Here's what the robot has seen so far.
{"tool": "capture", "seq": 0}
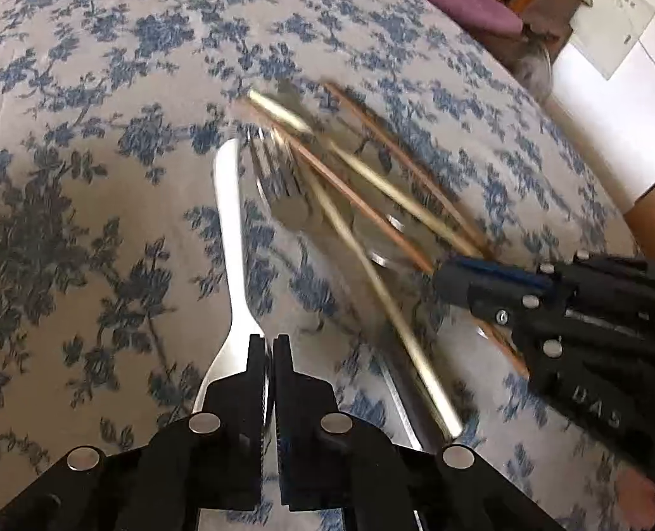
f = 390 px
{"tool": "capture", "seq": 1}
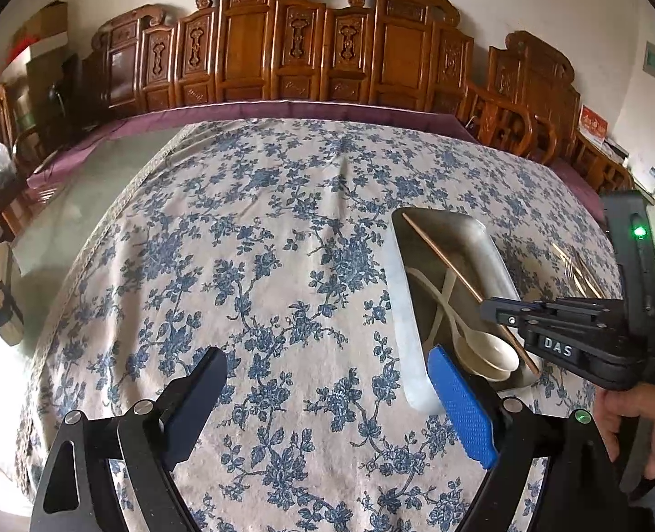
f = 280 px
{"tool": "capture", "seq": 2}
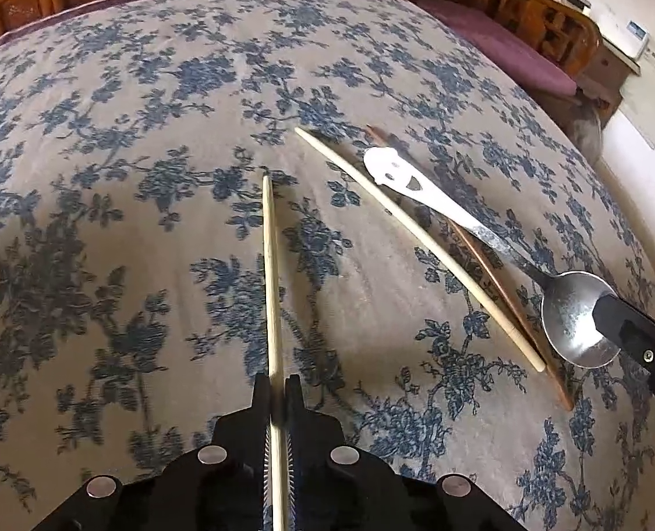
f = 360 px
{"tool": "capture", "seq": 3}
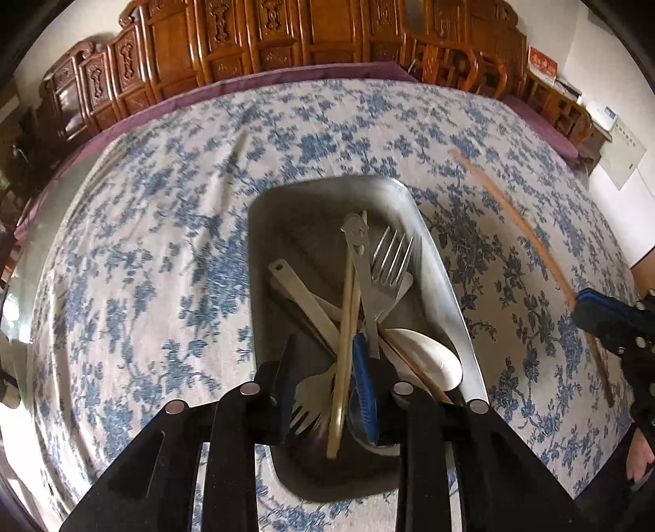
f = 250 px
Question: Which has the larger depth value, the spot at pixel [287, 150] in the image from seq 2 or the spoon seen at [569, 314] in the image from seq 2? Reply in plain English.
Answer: It would be the spot at pixel [287, 150] in the image from seq 2.

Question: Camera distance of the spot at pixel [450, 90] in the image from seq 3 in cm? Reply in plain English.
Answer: It's roughly 44.3 cm from the lens.

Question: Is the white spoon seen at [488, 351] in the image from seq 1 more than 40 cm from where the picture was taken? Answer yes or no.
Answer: no

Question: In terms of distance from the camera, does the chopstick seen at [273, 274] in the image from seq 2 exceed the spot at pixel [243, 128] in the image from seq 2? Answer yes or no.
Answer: no

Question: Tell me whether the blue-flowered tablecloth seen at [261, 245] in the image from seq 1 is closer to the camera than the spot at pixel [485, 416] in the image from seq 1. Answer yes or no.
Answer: no

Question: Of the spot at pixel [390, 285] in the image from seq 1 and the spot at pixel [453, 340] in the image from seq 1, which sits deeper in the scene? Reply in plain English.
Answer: The spot at pixel [390, 285] in the image from seq 1.

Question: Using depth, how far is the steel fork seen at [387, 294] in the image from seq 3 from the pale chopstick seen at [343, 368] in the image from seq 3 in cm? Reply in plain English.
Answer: I'd say 6.5 cm.

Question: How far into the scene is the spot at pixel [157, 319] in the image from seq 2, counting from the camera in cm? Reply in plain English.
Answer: Its depth is about 13.5 cm.

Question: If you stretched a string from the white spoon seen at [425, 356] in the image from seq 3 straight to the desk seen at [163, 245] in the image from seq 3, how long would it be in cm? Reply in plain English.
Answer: Best guess: 26.2 cm.

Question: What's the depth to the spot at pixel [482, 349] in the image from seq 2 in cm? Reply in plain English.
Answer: Its depth is about 15.7 cm.

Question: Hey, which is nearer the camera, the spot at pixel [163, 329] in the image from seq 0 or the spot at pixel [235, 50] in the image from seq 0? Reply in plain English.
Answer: Looks like the spot at pixel [163, 329] in the image from seq 0.

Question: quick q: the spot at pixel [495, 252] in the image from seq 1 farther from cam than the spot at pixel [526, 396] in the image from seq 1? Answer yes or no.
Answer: yes

